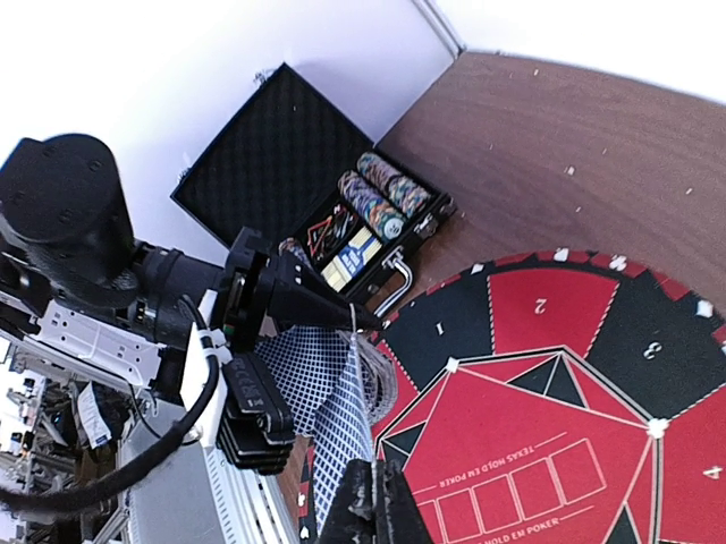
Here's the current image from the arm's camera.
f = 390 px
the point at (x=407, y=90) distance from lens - 0.703 m.
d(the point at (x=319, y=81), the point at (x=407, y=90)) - 0.182 m.
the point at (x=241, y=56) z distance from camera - 0.550 m.
